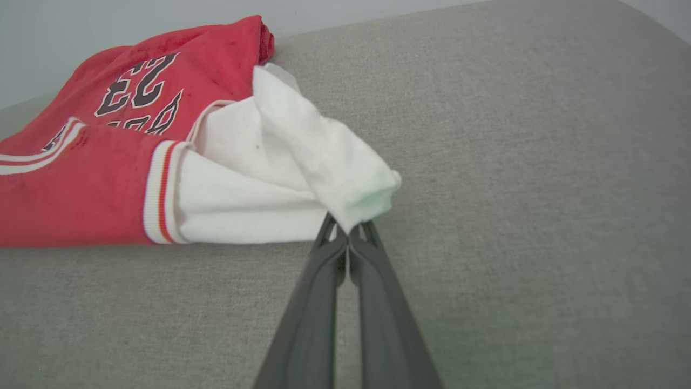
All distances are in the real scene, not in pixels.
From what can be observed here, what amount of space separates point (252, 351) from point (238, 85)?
8.28 inches

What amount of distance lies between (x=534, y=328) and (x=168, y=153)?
0.188 metres

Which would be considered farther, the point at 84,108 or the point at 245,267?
the point at 84,108

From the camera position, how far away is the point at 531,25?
0.245 m

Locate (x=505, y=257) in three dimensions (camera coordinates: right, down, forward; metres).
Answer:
(0.082, 0.033, 0.133)

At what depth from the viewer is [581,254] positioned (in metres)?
0.128

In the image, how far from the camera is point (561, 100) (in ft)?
0.601

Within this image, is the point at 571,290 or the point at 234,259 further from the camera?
the point at 234,259

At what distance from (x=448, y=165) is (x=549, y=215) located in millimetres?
60

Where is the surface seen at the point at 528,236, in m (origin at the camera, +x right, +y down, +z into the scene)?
(0.097, 0.023, 0.136)

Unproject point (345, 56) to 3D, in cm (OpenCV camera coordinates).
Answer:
(0.1, -13.2, 25.7)

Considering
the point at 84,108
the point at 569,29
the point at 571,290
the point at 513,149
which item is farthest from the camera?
the point at 84,108

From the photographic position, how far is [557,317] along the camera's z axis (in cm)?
11.6

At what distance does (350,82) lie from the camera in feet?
0.749

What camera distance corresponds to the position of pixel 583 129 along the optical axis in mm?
167

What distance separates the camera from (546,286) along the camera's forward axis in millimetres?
123

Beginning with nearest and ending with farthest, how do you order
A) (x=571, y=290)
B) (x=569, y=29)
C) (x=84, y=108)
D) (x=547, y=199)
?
(x=571, y=290)
(x=547, y=199)
(x=569, y=29)
(x=84, y=108)

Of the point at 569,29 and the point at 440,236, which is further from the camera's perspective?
the point at 569,29

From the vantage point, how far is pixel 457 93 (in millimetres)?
200

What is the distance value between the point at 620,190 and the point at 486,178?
7.3cm

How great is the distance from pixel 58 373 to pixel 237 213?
14.6 cm

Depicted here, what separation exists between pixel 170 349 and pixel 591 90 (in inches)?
12.52

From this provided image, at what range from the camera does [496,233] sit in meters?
0.139
